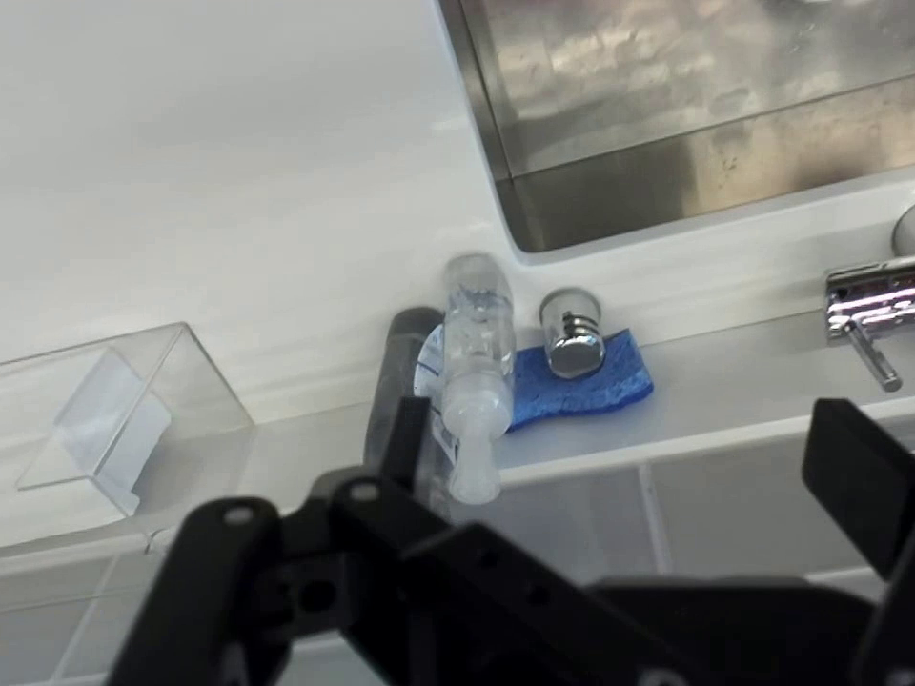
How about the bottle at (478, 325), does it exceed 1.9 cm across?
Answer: Yes.
